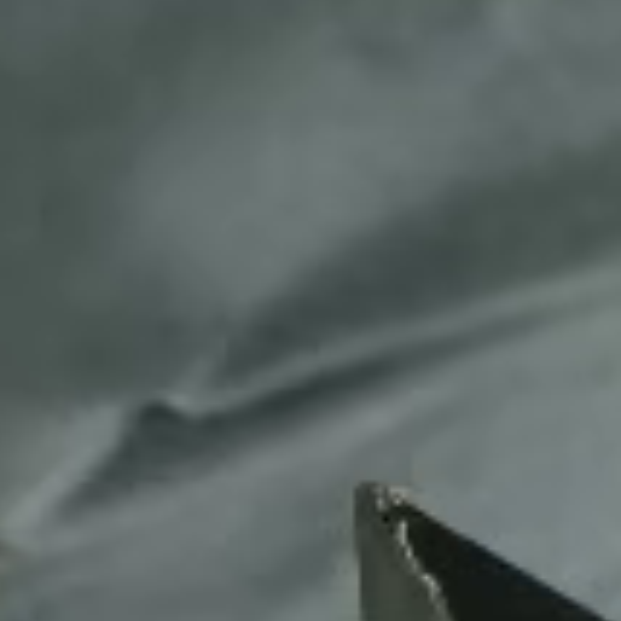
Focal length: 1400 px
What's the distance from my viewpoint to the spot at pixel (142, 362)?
Around 8.0 inches.

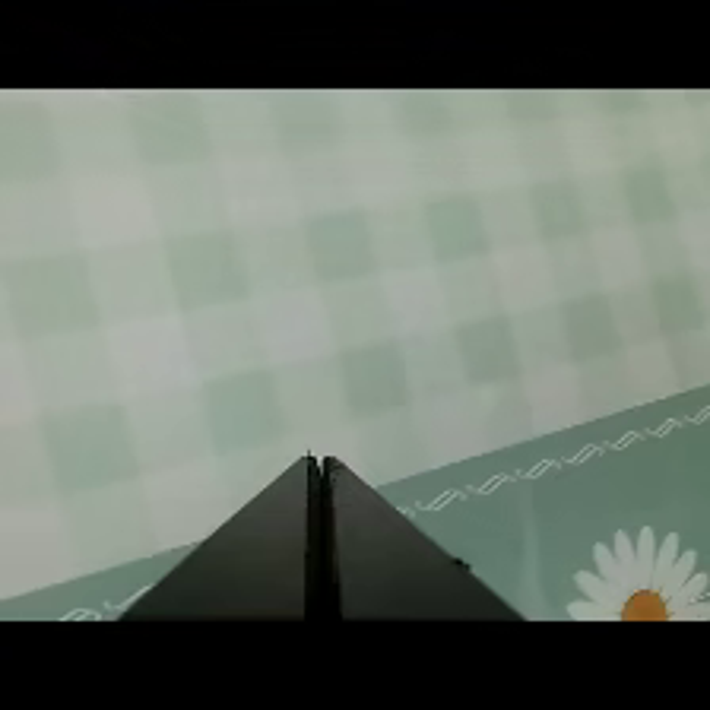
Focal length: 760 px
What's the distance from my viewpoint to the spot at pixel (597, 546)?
Around 18.8 inches.

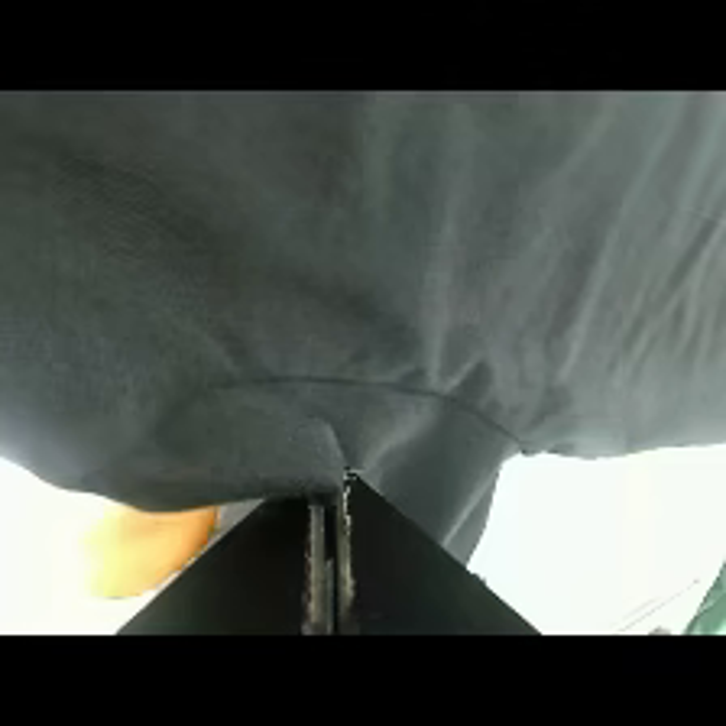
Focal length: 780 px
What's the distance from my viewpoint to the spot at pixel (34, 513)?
Around 6.2 inches.

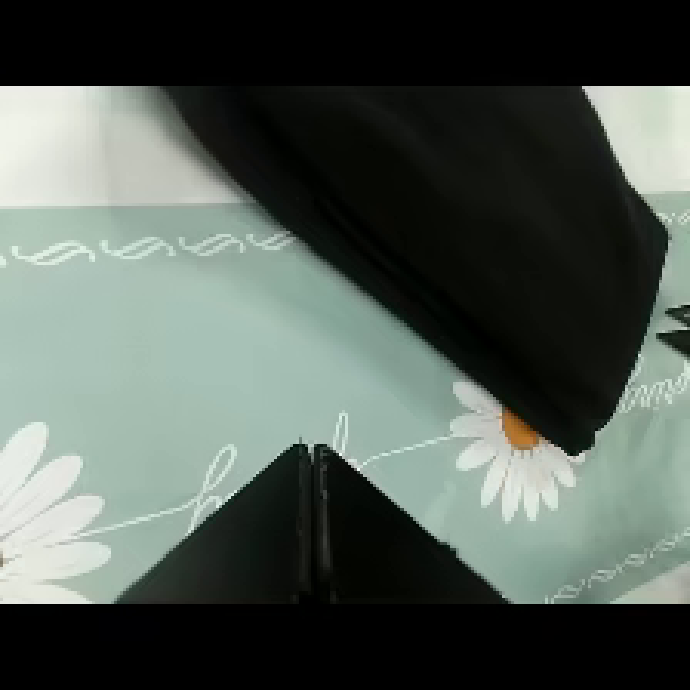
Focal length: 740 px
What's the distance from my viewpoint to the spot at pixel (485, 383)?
Around 16.7 inches.

